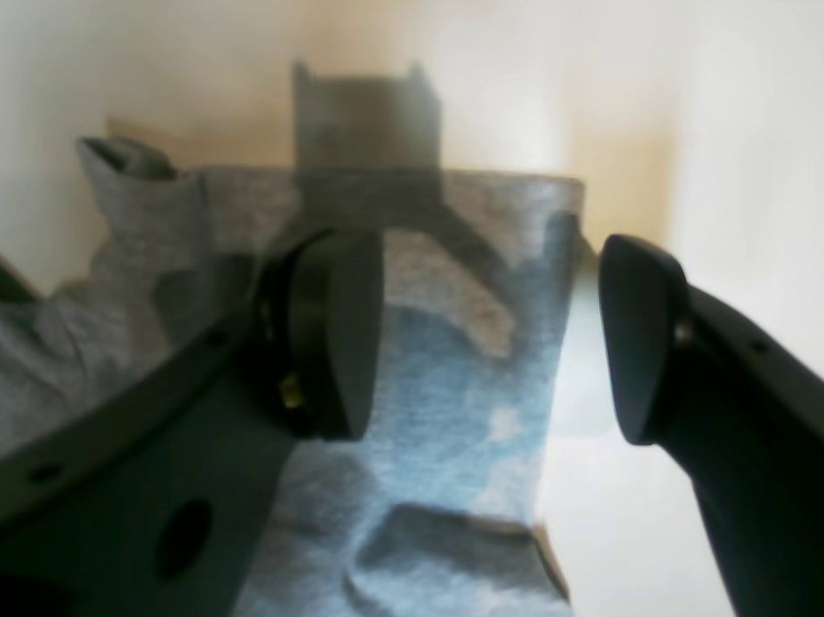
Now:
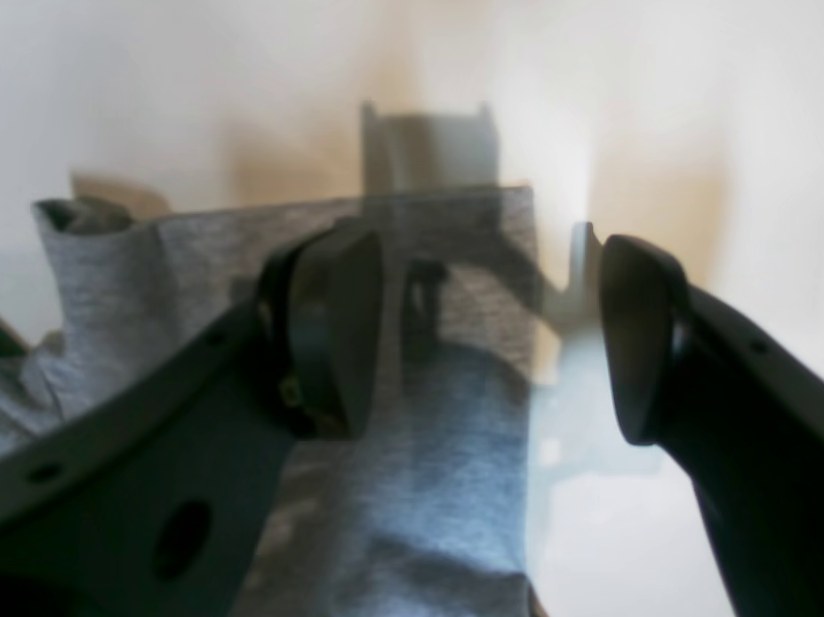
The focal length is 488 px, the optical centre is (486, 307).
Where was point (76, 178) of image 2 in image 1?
[111, 119]
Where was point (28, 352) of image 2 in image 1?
[42, 299]
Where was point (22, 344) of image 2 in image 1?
[29, 287]
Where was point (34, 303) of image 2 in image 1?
[53, 244]
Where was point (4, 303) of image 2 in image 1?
[17, 243]
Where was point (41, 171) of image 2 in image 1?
[71, 100]
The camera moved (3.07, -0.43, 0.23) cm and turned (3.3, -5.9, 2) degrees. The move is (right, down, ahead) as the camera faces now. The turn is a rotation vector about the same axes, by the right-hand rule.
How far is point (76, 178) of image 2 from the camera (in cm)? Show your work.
In image 1: (111, 119)
Lens distortion: small
Corrected for the turn = (111, 119) rotated by (-3.3, 5.9, -2) degrees = (186, 173)
Parallax in x = 186 - 76 = 110 px
Pixels from centre = 186 - 486 = -300 px
Depth = (focal length * move right - pixels from centre * move ahead) / parallax = (488 * 3.07 - (-300) * 0.23) / 110 = (1498.16 - (-69)) / 110 = 1567.16 / 110 = 14.2 cm
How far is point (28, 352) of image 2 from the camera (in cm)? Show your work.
In image 1: (42, 299)
Lens distortion: small
Corrected for the turn = (42, 299) rotated by (-3.3, 5.9, -2) degrees = (126, 340)
Parallax in x = 126 - 28 = 98 px
Pixels from centre = 126 - 486 = -360 px
Depth = (focal length * move right - pixels from centre * move ahead) / parallax = (488 * 3.07 - (-360) * 0.23) / 98 = (1498.16 - (-82.8)) / 98 = 1580.96 / 98 = 16.1 cm
